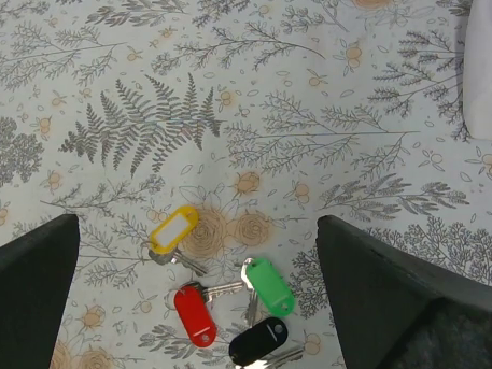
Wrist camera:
Prompt: A person facing toward the camera: which side of the red key at [188, 301] is the green key at [263, 277] on for them, left or right? Answer in JSON.
Response: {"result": "left"}

Prompt: Suppose a straight sweep across the picture passes the green key at [263, 277] and then the red key at [188, 301]. Does it end on the left or right side? Answer in JSON.
Response: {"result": "left"}

